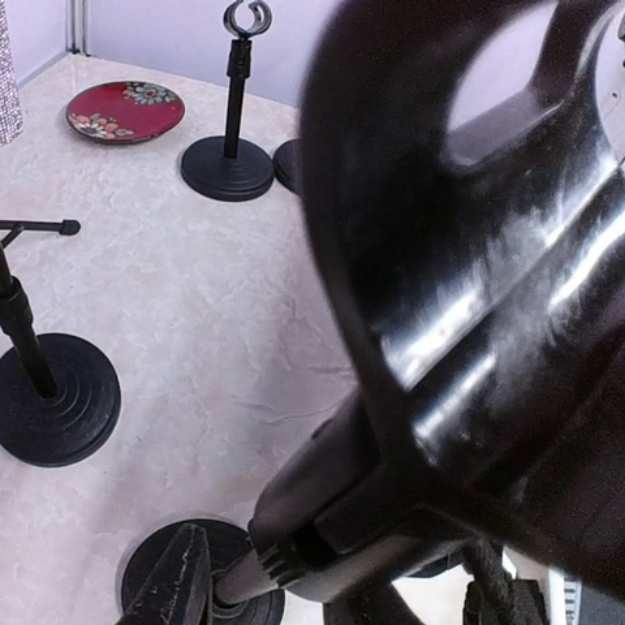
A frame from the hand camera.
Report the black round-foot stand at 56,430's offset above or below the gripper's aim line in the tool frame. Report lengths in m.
0.128 down
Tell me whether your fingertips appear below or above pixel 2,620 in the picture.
Above.
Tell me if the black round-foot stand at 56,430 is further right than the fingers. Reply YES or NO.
NO.
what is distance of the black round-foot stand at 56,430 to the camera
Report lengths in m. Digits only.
0.312
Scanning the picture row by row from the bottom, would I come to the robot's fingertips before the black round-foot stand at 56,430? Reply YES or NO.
YES.
